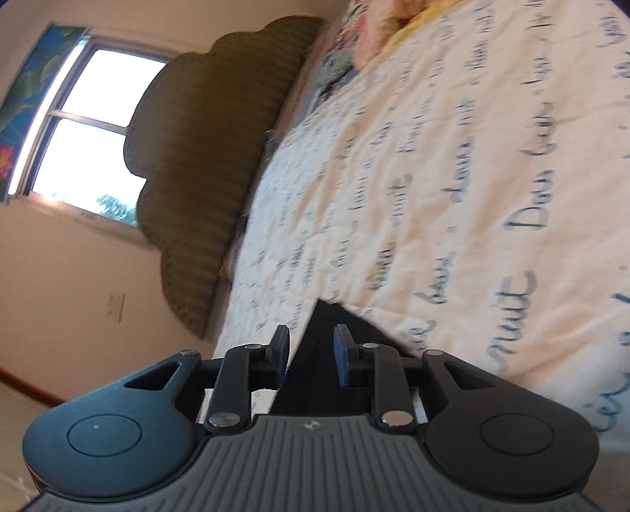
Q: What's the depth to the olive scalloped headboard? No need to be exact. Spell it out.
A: one hundred thirty-seven centimetres
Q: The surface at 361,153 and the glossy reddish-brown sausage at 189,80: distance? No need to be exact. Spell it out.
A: not in frame
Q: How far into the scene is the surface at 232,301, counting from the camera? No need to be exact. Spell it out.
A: seventy-six centimetres
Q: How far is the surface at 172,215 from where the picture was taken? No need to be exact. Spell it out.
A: one hundred thirty-five centimetres
